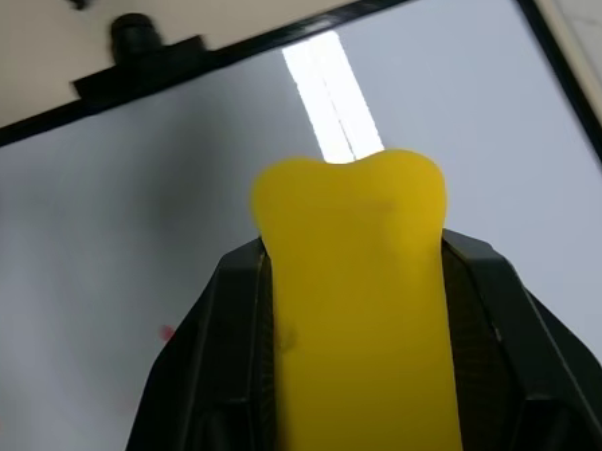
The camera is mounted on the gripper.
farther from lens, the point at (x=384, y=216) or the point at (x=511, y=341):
The point at (x=384, y=216)
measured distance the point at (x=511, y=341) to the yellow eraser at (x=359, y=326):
25 millimeters
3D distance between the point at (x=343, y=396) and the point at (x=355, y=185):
36 millimeters
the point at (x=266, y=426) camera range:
67 millimeters
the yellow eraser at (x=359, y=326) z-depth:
84 millimeters
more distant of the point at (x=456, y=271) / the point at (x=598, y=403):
The point at (x=456, y=271)
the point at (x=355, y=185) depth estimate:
95 millimeters
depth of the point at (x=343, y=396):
80 millimeters
